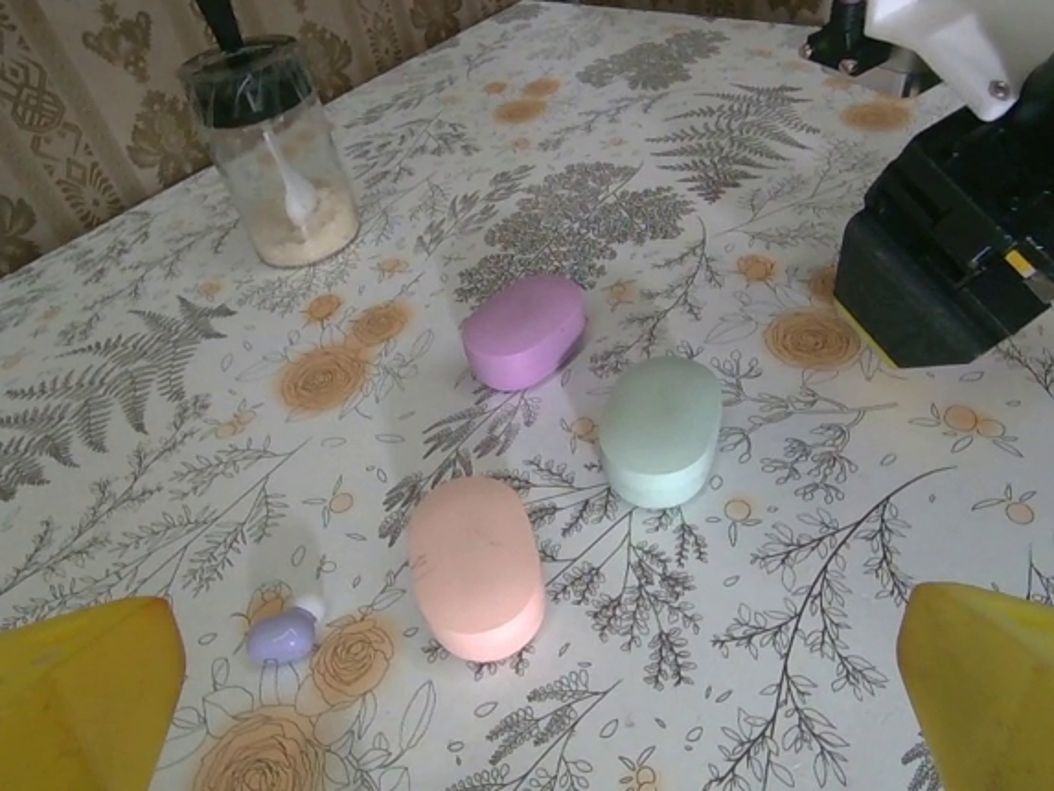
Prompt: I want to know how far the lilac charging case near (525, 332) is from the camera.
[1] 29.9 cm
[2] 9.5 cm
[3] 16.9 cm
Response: 1

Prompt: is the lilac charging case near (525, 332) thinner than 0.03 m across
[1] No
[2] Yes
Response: 1

